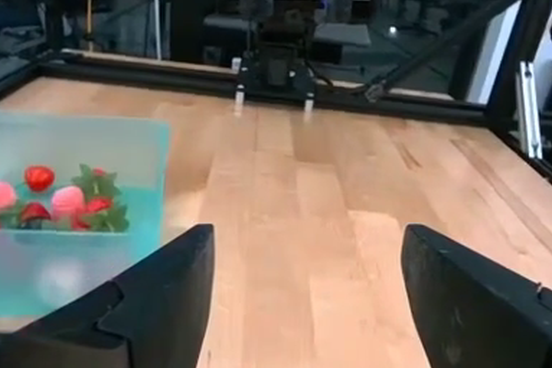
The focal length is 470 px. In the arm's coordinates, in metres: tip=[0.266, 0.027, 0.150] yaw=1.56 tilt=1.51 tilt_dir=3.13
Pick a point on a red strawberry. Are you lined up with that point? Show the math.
Red strawberry: pixel (35, 209)
Where the gripper would land, going straight down: below the image
Offset right in the image ≈ -0.181 m
Offset up in the image ≈ 0.229 m
Image right, in the arm's axes = (cos(yaw), sin(yaw)) = (cos(1.56), sin(1.56)) = (0.011, 1.000)
Image up, in the arm's axes = (-sin(yaw), cos(yaw)) = (-1.000, 0.011)
Move = offset right × image right + offset up × image up = -0.181 × (0.011, 1.000) + 0.229 × (-1.000, 0.011) = (-0.231, -0.178) m
New position = tip + move = (0.266, 0.027) + (-0.231, -0.178) = (0.035, -0.151) m
Length of the move = √((-0.231)² + (-0.178)²) = 0.292 m
Lined up (within 0.02 m)? 0.292 ≥ 0.02, so no
